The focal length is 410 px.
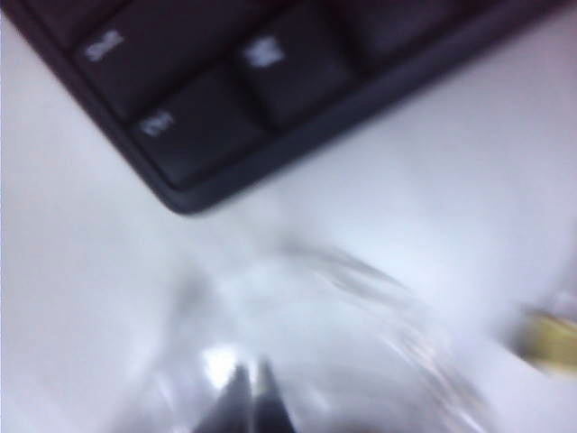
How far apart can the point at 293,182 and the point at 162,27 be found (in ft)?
0.168

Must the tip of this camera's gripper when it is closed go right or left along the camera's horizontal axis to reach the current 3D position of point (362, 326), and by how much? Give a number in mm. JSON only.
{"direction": "right", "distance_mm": 30}

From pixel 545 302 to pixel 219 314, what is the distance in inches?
3.98

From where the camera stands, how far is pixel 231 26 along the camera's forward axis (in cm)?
8.5

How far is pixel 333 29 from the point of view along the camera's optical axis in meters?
0.086

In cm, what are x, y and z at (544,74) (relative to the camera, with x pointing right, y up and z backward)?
(6.4, 3.7, -10.6)

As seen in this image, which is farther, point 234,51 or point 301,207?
point 301,207

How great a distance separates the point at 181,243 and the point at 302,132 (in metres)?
0.053

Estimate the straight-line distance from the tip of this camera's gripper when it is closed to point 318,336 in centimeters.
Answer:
4.1

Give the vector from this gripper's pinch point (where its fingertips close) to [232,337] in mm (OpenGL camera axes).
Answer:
(-12, -1, -38)

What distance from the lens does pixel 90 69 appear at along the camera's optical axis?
8.9 centimetres

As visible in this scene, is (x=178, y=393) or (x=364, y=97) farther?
(x=178, y=393)

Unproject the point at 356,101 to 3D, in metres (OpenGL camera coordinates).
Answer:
(0.014, 0.027, -0.095)

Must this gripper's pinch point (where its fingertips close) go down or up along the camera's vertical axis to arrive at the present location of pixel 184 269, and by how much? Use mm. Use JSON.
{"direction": "up", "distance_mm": 22}

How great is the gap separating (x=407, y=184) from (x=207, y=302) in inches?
2.81

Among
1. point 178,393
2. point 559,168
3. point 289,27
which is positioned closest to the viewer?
point 289,27

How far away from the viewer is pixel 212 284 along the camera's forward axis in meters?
0.128

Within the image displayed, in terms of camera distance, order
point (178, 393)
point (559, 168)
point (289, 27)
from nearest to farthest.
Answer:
point (289, 27) → point (559, 168) → point (178, 393)

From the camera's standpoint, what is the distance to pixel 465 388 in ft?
0.445

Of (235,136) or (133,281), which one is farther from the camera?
(133,281)

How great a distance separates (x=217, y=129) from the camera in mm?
94

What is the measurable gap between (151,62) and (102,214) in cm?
5.5

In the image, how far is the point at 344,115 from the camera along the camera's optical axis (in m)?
0.097

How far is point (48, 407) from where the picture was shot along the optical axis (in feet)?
0.468

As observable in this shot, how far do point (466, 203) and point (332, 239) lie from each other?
1.56 inches

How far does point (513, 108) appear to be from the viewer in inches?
4.31

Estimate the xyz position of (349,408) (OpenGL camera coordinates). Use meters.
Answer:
(0.018, -0.064, -0.139)
